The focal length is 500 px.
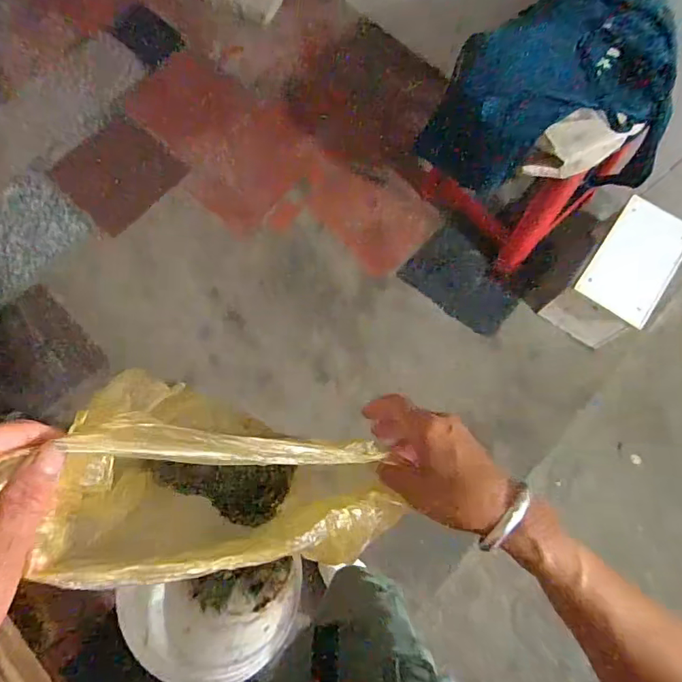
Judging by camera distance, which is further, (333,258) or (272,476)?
(333,258)

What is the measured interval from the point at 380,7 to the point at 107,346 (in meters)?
1.353

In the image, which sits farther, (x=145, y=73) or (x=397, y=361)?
(x=145, y=73)

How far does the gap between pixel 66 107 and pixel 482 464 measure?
1738mm

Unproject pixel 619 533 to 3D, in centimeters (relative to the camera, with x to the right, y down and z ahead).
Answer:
(63.0, 43.7, 119.0)

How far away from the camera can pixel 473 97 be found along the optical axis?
1236 mm

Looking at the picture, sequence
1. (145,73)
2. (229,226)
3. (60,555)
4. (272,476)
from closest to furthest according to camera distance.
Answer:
(60,555) < (272,476) < (229,226) < (145,73)

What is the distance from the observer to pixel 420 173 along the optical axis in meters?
1.378

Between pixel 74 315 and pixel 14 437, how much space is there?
1223 mm

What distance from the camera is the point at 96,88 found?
1.528m

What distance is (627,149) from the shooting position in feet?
3.673

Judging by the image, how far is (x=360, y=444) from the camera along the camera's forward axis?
359mm

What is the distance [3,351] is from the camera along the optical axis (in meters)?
1.261

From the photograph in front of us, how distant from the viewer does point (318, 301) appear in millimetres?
1394

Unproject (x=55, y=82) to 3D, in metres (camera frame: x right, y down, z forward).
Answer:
(-0.912, -0.827, 1.515)

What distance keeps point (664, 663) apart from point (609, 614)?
3.1 centimetres

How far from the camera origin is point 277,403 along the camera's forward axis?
1.329m

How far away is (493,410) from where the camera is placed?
1307 millimetres

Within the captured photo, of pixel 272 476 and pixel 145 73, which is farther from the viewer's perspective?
pixel 145 73

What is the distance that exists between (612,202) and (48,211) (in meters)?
1.554

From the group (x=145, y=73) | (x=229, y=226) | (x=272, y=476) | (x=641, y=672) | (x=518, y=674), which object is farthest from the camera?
(x=145, y=73)

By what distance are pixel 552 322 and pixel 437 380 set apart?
1.129 ft

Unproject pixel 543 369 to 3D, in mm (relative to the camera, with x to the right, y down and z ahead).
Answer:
(528, 73, 1344)
